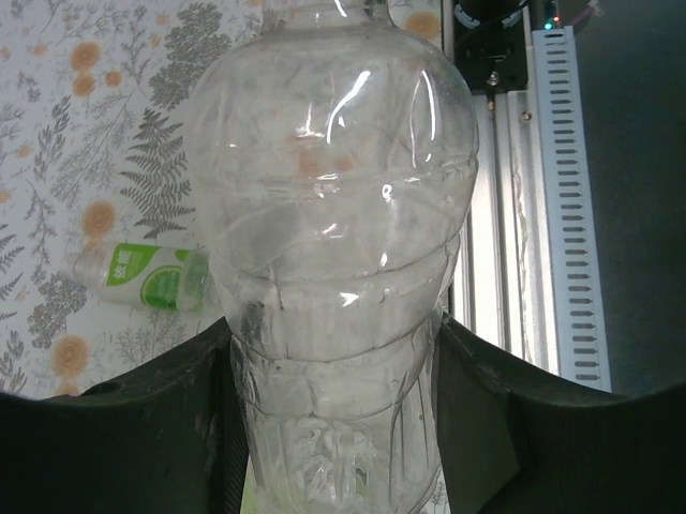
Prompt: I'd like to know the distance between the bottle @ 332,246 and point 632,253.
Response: Approximately 0.401m.

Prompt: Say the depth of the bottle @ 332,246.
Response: Maybe 0.073m.

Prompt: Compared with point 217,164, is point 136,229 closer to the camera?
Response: No.

